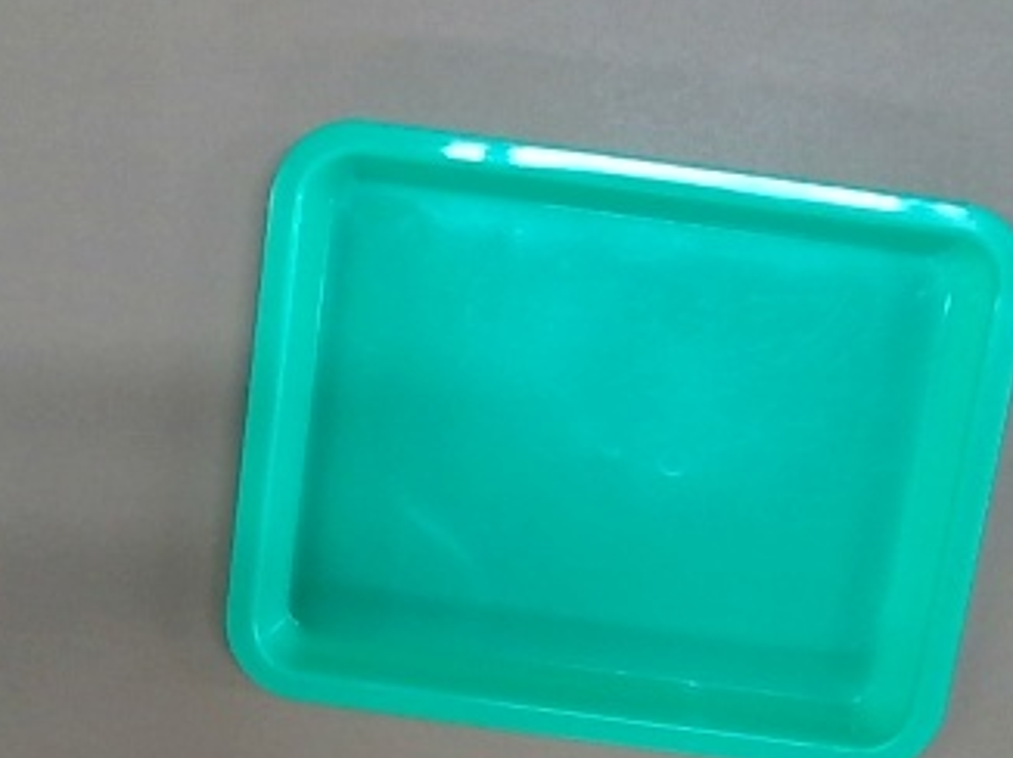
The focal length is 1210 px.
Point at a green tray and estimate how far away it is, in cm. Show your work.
Position in the image: (623, 439)
Edge pixels: (250, 399), (985, 501)
Apparent size = √((985 − 250)² + (501 − 399)²) = 742 px
Physical size ≈ 32.9 cm
Depth = focal length × physical size ÷ apparent size = 1210 × 32.9 ÷ 742 = 53.7 cm
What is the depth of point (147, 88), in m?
0.540
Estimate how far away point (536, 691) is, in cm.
55.8
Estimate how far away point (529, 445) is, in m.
0.561
